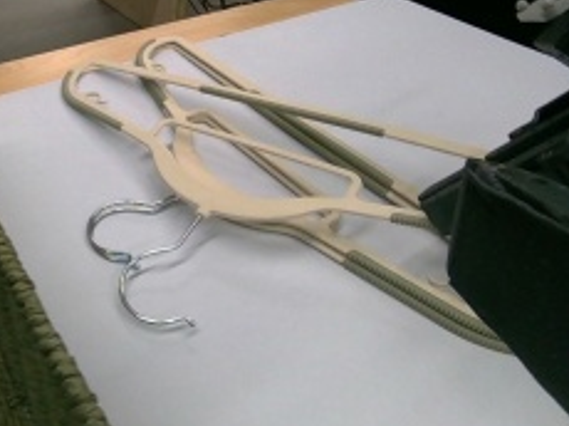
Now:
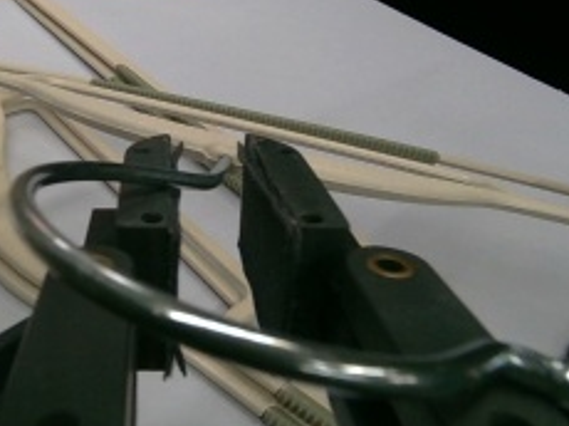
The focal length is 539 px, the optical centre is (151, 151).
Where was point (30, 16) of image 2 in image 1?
[191, 61]
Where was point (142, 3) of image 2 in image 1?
[262, 44]
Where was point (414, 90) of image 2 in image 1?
[472, 89]
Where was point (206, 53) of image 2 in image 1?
[310, 75]
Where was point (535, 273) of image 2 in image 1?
hidden
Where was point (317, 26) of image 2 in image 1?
[397, 46]
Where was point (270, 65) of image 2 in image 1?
[357, 80]
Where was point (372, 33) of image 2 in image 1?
[443, 47]
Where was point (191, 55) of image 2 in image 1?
[300, 78]
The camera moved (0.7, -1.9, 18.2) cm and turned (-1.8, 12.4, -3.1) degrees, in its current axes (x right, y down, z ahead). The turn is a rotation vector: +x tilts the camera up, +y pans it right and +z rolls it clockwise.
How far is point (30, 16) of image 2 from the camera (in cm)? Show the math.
Same point in image 1: (191, 61)
Lens distortion: small
Corrected for the turn = (191, 61) rotated by (1.8, -12.4, 3.1) degrees = (79, 42)
Parallax in x = 79 - 30 = 49 px
Pixels from centre = 79 - 151 = -72 px
Depth = (focal length · move right - pixels from centre · move ahead) / parallax = (539 · 0.7 - (-72) · 18.2) / 49 = (377.3 - (-1310.4)) / 49 = 1687.7 / 49 = 34.4 cm
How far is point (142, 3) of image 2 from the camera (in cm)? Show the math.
Same point in image 1: (262, 44)
Lens distortion: small
Corrected for the turn = (262, 44) rotated by (1.8, -12.4, 3.1) degrees = (150, 32)
Parallax in y = 32 - 3 = 29 px
Pixels from centre = 32 - 151 = -119 px
Depth = (focal length · move down - pixels from centre · move ahead) / parallax = (539 · (-1.9) - (-119) · 18.2) / 29 = (-1024.1 - (-2165.8)) / 29 = 1141.7 / 29 = 39.4 cm
